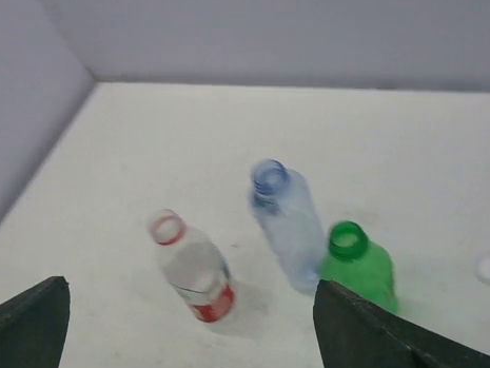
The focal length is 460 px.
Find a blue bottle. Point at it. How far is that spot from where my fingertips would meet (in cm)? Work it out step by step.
Where the fingertips would meet: at (190, 286), depth ≈ 14.9 cm
Blue bottle: at (282, 207), depth ≈ 39.2 cm
Forward = object depth − fingertip depth = 39.2 − 14.9 = 24.3 cm
Right of the fingertips ≈ 7.4 cm
Down from the fingertips ≈ -3.8 cm
Total distance = √(forward² + right² + down²) = √(24.3² + 7.4² + (-3.8)²) = 25.7 cm
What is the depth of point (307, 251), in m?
0.44
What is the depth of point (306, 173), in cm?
59.9
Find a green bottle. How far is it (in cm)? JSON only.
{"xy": [356, 265], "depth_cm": 35.9}
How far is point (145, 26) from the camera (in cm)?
73.4
